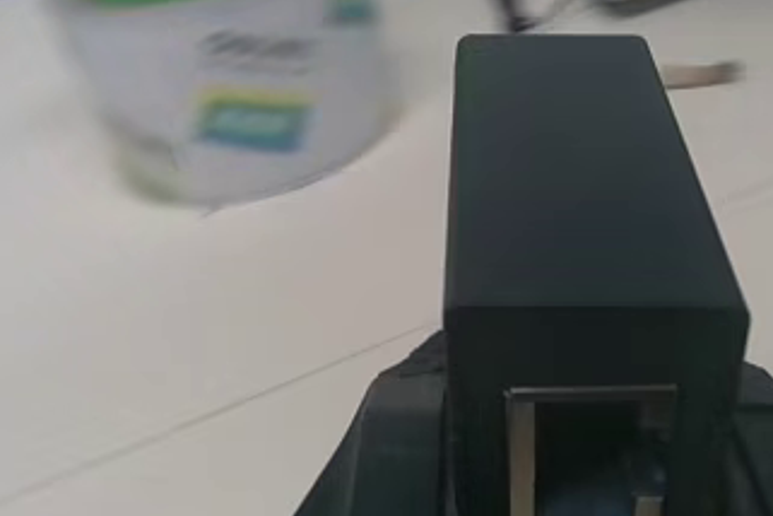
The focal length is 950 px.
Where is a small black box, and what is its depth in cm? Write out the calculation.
Location: (598, 321)
Edges: (451, 406), (730, 406)
Span in pixels = 730 − 451 = 279 px
True span ≈ 1.9 cm
Distance = focal length × true span ÷ span in pixels = 950 × 1.9 ÷ 279 = 6.5 cm
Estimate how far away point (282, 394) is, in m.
0.205
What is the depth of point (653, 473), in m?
0.068
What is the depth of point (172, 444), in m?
0.199
